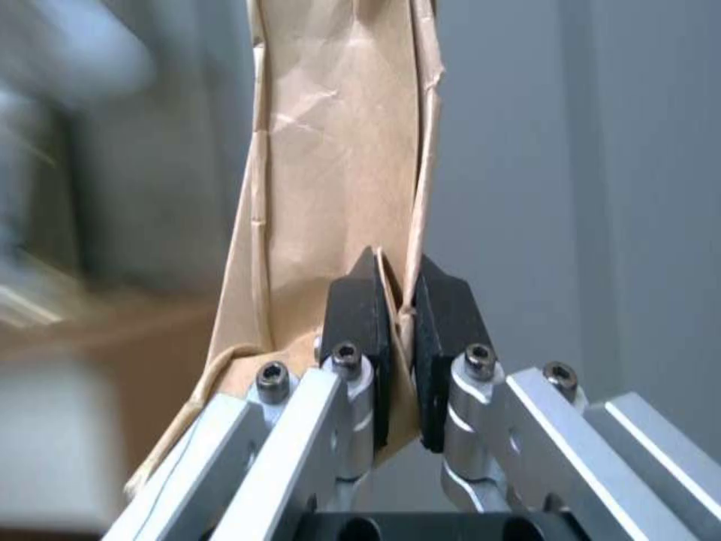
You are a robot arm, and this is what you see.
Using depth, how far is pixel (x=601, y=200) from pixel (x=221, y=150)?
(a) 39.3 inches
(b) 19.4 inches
b
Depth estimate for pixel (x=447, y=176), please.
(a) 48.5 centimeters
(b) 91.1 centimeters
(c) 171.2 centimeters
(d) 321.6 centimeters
a
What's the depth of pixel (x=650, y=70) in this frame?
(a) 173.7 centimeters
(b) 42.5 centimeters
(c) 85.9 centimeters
b
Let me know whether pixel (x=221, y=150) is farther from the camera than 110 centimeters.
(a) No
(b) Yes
a
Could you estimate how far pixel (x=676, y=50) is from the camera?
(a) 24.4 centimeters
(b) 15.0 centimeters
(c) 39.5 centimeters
c
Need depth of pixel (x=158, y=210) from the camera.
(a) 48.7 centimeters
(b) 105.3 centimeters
a
